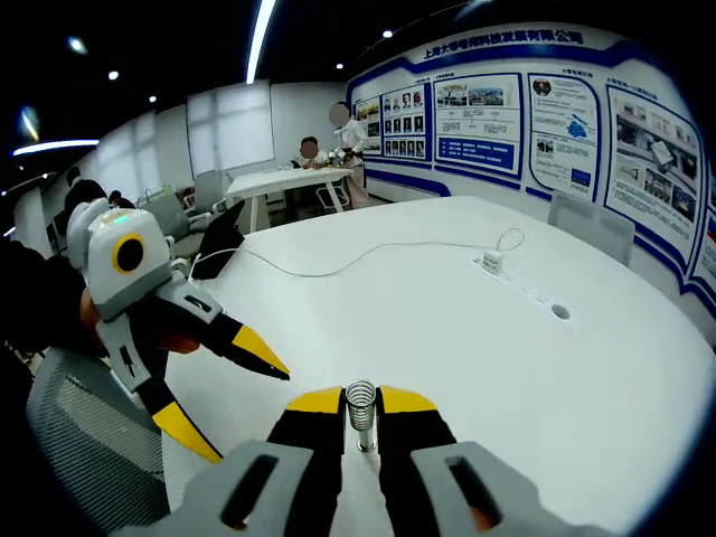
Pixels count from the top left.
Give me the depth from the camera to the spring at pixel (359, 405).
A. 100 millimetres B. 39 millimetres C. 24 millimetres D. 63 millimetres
A
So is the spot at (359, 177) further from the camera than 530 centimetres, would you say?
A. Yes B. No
B
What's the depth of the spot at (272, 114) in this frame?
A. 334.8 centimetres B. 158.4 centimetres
A
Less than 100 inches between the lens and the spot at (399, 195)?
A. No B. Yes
A
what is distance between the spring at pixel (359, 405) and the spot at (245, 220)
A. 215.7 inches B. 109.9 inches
B
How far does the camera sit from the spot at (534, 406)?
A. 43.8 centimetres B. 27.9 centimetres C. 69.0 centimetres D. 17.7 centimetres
D
